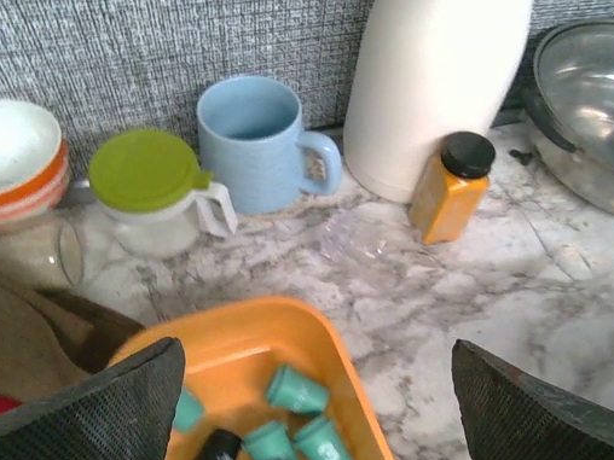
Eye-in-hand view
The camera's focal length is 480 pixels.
Question: I want to add a text label beside the blue mug on its side away from the gripper. Should it go to the left or right of the blue mug?
Answer: left

Question: Swiping the blue mug toward the gripper: left or right, from the camera's view?
Answer: right

